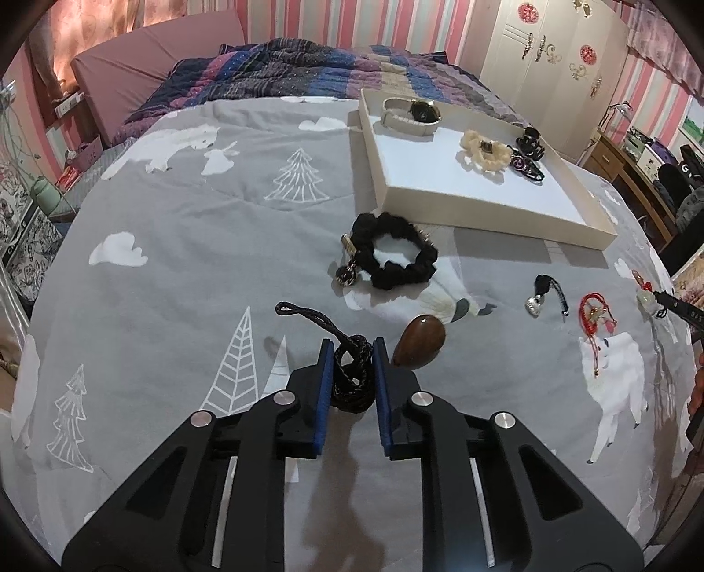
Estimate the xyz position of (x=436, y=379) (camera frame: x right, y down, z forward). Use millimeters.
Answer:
(50, 58, 147)

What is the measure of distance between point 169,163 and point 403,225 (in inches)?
10.23

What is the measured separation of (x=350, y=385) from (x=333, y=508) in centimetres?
7.1

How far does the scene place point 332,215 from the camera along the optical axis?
20.7cm

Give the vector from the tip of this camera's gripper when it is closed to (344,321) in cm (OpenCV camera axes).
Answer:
(-0.4, -1.0, 3.1)

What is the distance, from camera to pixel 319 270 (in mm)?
178

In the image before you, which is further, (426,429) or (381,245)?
(381,245)

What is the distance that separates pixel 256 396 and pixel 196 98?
54.15 inches

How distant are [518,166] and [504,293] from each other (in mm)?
228

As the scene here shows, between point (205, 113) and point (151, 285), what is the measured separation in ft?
0.986

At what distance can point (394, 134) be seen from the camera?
0.980ft

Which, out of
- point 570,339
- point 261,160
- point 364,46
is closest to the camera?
point 570,339

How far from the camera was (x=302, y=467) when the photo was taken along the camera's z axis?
0.113 meters

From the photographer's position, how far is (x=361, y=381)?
0.115m

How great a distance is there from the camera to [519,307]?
182mm

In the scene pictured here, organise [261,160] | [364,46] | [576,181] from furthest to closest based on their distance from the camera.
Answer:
1. [364,46]
2. [576,181]
3. [261,160]

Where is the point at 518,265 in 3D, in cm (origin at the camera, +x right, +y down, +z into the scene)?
(14.6, -1.3, 20.6)

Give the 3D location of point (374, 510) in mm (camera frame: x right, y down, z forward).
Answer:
(12, 119, 103)

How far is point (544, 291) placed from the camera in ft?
0.617

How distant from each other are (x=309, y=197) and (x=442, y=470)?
0.210m

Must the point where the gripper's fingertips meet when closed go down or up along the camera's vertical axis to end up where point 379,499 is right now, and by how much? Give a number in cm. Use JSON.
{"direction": "down", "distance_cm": 7.8}

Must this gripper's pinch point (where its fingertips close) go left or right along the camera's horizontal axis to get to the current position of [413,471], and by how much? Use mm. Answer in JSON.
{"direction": "right", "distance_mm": 33}

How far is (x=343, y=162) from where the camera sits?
25.0 cm

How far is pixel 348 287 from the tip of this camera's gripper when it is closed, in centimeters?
5.3

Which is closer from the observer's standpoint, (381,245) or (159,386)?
(159,386)

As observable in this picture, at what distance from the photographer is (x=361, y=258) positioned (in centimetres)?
17.2

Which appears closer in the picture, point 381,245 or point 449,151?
point 381,245
